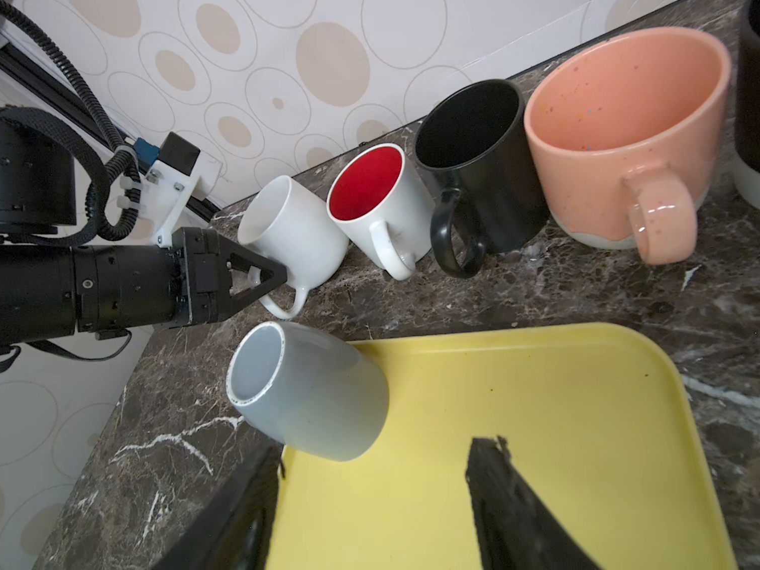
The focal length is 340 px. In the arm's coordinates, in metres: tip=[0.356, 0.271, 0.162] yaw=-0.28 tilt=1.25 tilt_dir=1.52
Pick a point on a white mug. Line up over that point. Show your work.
White mug: at (294, 229)
Where the gripper would land: (518, 513)
Gap right in the image ≈ -0.125 m
Gap up in the image ≈ 0.212 m
Image right, in the arm's axes = (cos(yaw), sin(yaw)) = (cos(-0.28), sin(-0.28)) = (0.961, -0.276)
Image up, in the arm's axes = (-sin(yaw), cos(yaw)) = (0.276, 0.961)
Move = gap right × image right + gap up × image up = -0.125 × (0.961, -0.276) + 0.212 × (0.276, 0.961) = (-0.062, 0.238) m
New position = tip + move = (0.356, 0.271) + (-0.062, 0.238) = (0.294, 0.509) m
Length of the move = √((-0.062)² + 0.238²) = 0.246 m
Lined up before the move (within 0.02 m)? 0.246 ≥ 0.02, so no
